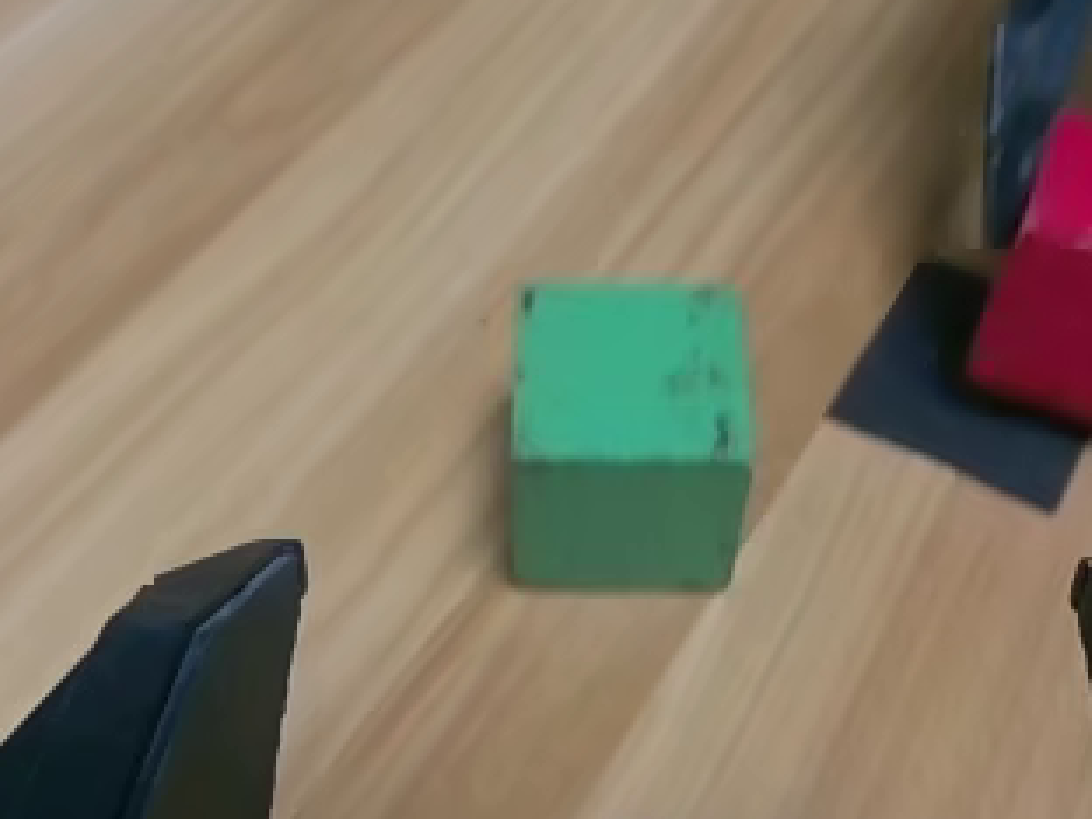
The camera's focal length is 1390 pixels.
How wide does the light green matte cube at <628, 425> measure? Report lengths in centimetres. 3.8 cm, roughly.
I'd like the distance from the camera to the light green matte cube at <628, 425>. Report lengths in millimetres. 220 mm from the camera.
